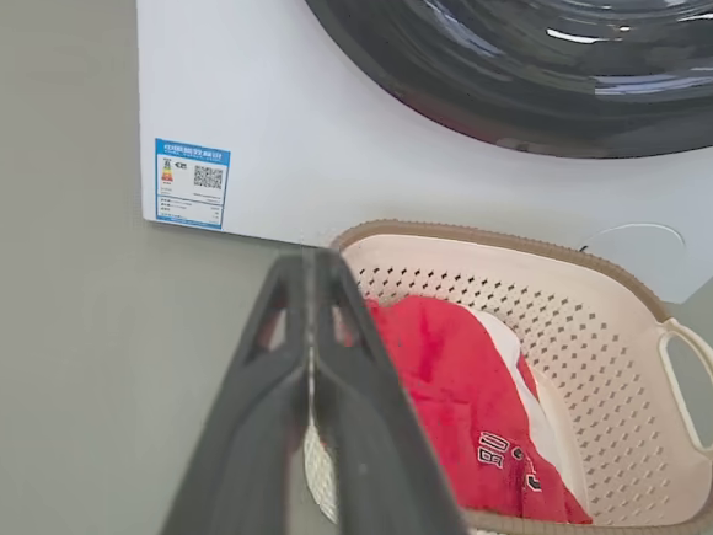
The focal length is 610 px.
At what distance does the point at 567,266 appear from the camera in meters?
0.534

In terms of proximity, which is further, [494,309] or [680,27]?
[494,309]

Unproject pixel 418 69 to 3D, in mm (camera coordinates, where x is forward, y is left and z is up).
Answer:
(415, -43, 141)

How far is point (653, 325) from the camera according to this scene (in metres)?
0.521

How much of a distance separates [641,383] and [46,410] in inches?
18.84

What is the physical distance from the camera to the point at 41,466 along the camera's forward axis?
0.457 metres

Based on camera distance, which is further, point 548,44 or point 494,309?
point 494,309

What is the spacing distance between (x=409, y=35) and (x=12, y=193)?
440 mm

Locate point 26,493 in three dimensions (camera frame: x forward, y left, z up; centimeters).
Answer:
(44.5, 24.0, -16.3)

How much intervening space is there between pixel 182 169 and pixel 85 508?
10.96 inches

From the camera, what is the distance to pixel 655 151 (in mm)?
458

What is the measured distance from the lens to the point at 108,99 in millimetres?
686

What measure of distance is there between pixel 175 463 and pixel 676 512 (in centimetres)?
36.5

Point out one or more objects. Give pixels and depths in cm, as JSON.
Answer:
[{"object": "basket", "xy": [577, 322], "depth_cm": 56.4}]

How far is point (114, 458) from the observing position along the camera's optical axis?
0.473m

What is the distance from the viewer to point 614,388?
0.546m

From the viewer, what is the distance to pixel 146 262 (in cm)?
58.0
